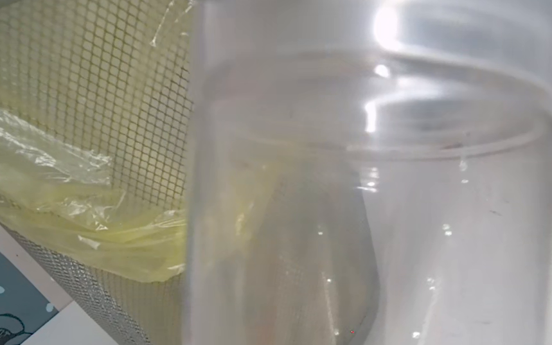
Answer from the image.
What depth does the camera see the spot at [38, 40] at? (in centimetres) No need to be exact.
I'd estimate 19cm.
Roughly how far is the spot at [76, 158] from the spot at [32, 65] in the actual scene? (in centimetres) No need to be exact.
That's roughly 4cm.
How far are the spot at [93, 195] and the spot at [38, 40] from each other? (in centimetres) No need to be exact.
roughly 6cm
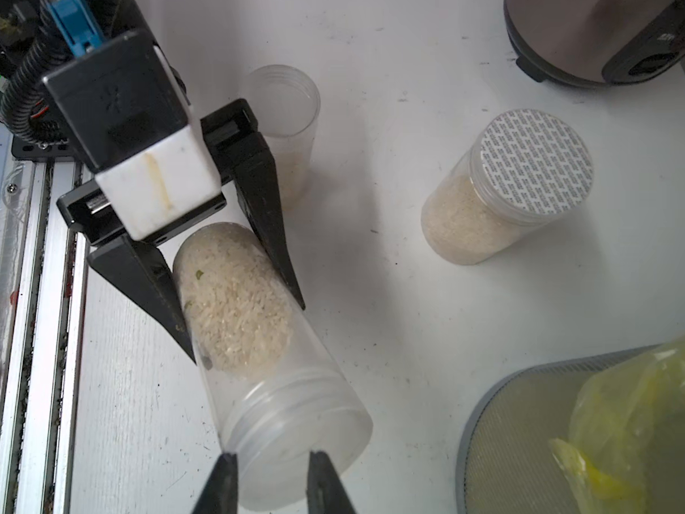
What depth does the camera see the spot at [349, 171] at? (in centimetres) No need to be exact.
I'd estimate 42cm.
Roughly how far is the spot at [312, 507] from the spot at [634, 372] in the actual scene? (in centimetres) No need to be exact.
That's roughly 20cm.
How far are the spot at [95, 299] and the spot at [60, 276] from each other? (in centimetres) No need to be exact.
roughly 4cm
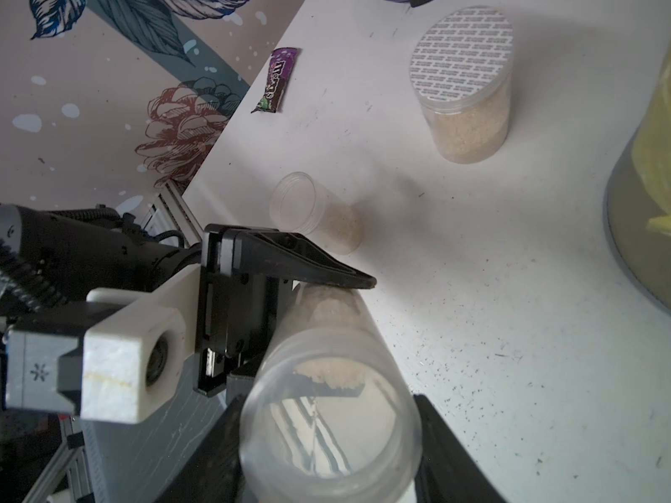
What depth does the camera see the spot at [90, 385] at? (in centimetres) No need to be exact.
I'd estimate 9cm.
Roughly how far is the spot at [90, 385] from the spot at [530, 225] in the actual scene? (in centimetres) No need to be exact.
That's roughly 36cm.
How far are the spot at [256, 262] and the spot at [317, 147] from each other? (in centimetres) No need to be exact.
roughly 34cm
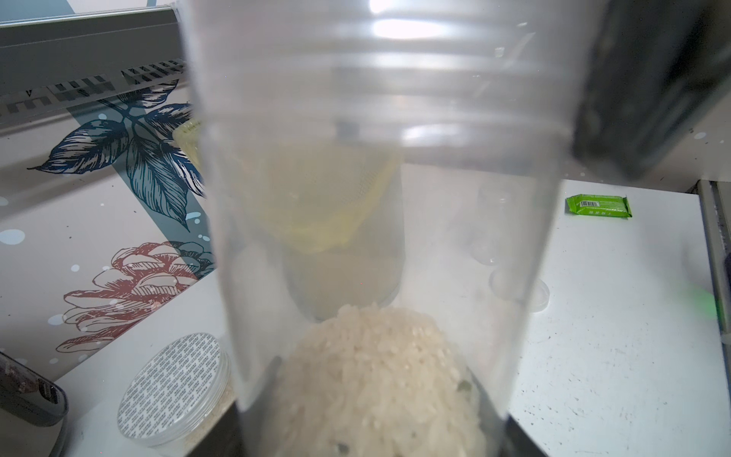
What depth does the camera see the spot at [552, 252] at? (in centimetres) No need to be exact.
I'd estimate 40cm.
Roughly how far is the spot at [562, 226] from the spot at [135, 358] in the actual scene? (in centimetres) No need to be exact.
That's roughly 74cm.
How far are the spot at [512, 364] and the spot at [69, 191] from each other? (in centimetres) No need to be exact.
roughly 69cm
